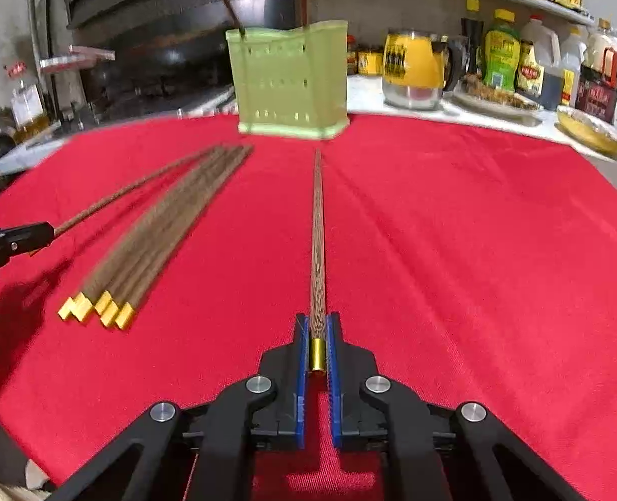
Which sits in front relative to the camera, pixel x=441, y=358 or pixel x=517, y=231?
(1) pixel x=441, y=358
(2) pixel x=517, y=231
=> (1)
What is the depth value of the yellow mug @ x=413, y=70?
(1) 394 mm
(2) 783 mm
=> (1)
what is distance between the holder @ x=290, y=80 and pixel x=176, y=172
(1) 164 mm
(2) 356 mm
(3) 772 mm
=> (1)
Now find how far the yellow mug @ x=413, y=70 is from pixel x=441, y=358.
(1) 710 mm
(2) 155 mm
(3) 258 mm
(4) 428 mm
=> (4)
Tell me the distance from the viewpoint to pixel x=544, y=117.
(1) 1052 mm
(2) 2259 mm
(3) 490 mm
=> (3)
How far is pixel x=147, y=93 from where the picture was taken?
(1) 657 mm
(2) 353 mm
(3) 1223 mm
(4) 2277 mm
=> (1)
